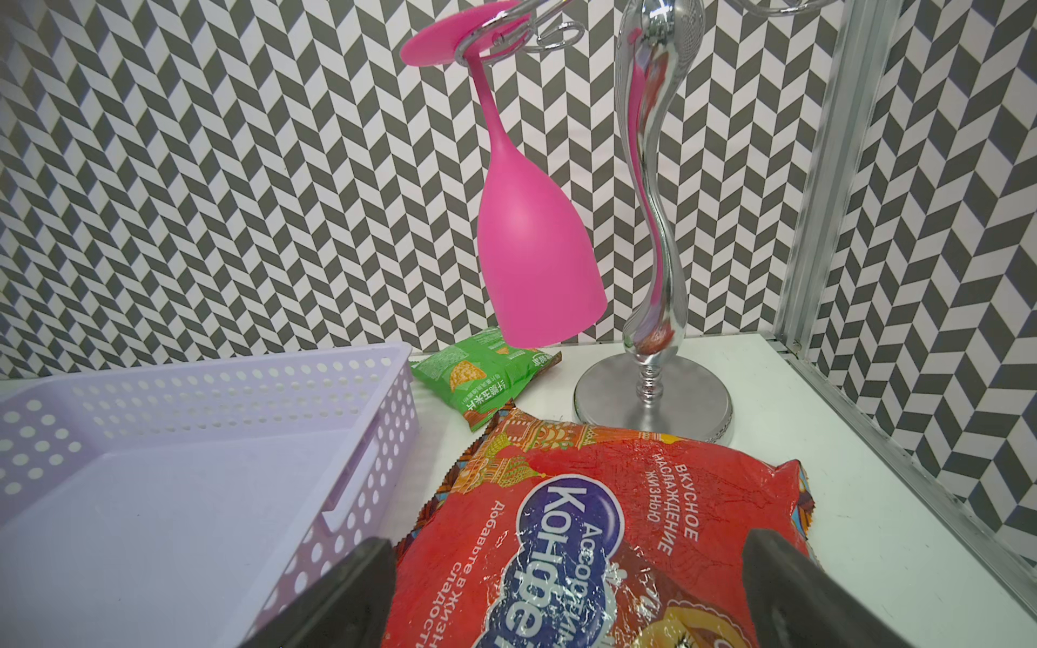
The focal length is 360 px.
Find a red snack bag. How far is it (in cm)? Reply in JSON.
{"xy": [581, 541], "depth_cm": 19.4}
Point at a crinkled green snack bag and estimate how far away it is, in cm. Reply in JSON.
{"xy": [480, 372], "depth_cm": 37.3}
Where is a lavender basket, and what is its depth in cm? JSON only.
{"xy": [196, 482], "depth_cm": 31.0}
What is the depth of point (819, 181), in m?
0.389
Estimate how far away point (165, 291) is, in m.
0.465
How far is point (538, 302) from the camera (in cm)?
23.1
